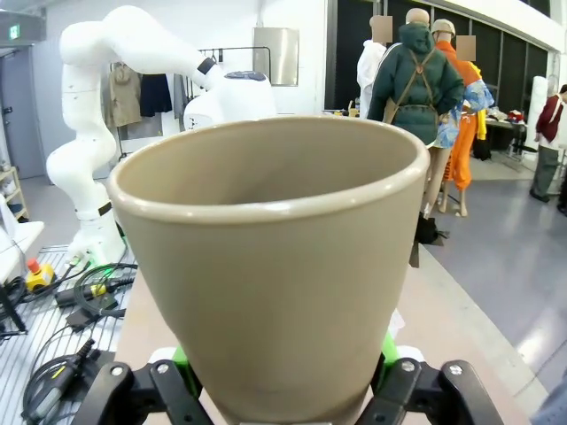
Which is farther out, point (57, 89) or point (483, 235)?

point (57, 89)

Estimate how far from the lens point (527, 81) is. (in m) A rough figure will do.

4.2

What's the distance to point (184, 83) from the camera position? (in m) A rough figure will do.

3.6

what is distance between point (184, 83) and point (456, 202)
(in m) A rough figure will do.

3.4

What's the camera's distance to point (130, 137)? (in m) A rough figure will do.

3.8

depth of point (511, 138)
(in m) A rough figure will do.

4.3

Distance between point (57, 89) and point (483, 235) please
(in m) A rough figure will do.

5.2

